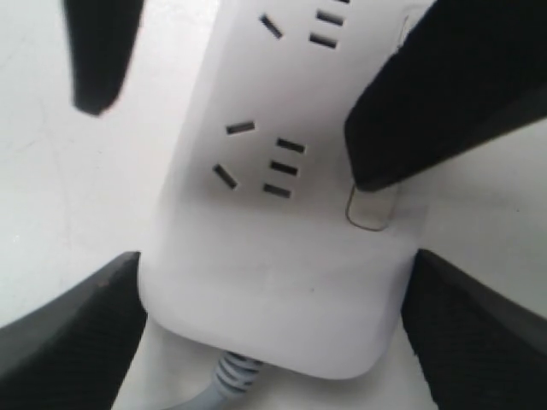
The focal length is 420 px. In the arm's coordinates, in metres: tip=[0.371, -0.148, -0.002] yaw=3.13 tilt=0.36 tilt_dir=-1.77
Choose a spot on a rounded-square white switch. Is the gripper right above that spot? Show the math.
Rounded-square white switch: at (369, 209)
Going straight down, the gripper lands at: (277, 298)
Gap right in the image ≈ 0.023 m
Gap up in the image ≈ 0.025 m
Image right, in the arm's axes = (cos(yaw), sin(yaw)) = (cos(3.13), sin(3.13)) = (-1.000, 0.012)
Image up, in the arm's axes = (-sin(yaw), cos(yaw)) = (-0.012, -1.000)
Move = gap right × image right + gap up × image up = 0.023 × (-1.000, 0.012) + 0.025 × (-0.012, -1.000) = (-0.023, -0.025) m
Target = tip + move = (0.371, -0.148) + (-0.023, -0.025) = (0.348, -0.173) m
Length of the move = √((-0.023)² + (-0.025)²) = 0.034 m
Lined up (within 0.02 m)? 0.034 ≥ 0.02, so no
